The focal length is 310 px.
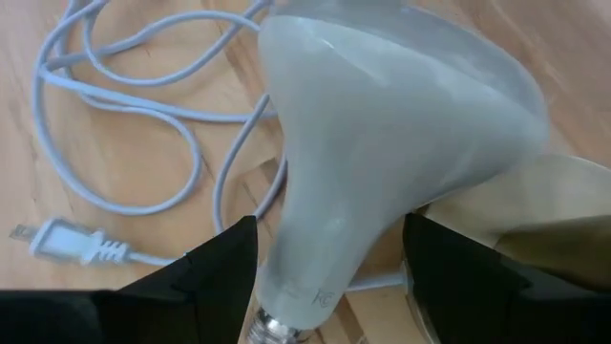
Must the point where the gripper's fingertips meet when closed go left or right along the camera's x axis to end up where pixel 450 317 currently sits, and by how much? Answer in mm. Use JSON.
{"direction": "right", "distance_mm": 27}

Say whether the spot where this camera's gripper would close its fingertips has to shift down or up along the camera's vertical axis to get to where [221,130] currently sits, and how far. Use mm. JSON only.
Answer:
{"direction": "up", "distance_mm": 42}

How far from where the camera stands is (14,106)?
7.35 inches

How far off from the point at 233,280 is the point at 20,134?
19.1cm

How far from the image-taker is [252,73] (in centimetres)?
16.5

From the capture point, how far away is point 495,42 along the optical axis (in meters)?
0.146

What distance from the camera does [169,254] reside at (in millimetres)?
147

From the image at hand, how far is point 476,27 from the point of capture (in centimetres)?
15.0

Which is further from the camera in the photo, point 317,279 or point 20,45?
point 20,45

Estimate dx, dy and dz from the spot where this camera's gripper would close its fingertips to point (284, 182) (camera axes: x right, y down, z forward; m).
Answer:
(-0.021, -0.016, 0.035)

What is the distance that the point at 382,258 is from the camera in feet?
0.433

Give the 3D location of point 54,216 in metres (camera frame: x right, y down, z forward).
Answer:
(-0.135, 0.022, 0.163)

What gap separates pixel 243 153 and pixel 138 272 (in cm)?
7.6

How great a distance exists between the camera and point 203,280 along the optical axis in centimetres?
6.1

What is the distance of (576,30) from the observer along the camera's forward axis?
0.141 meters

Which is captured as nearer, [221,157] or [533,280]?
[533,280]

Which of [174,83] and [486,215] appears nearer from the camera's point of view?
[486,215]

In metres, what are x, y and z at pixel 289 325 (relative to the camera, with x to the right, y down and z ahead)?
(-0.007, 0.054, 0.111)

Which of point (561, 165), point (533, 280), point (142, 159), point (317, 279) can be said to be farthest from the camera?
point (142, 159)

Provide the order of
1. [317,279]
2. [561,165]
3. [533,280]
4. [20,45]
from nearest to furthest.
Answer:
[533,280], [317,279], [561,165], [20,45]

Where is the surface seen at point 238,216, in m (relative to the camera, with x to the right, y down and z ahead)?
(-0.033, 0.020, 0.147)

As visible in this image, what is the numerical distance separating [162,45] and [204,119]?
0.059m

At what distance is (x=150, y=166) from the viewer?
161mm

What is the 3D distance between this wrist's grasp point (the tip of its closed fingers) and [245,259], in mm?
37

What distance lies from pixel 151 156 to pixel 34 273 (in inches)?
3.26

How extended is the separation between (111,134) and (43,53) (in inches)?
2.93

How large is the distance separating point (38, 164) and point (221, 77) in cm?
11.6
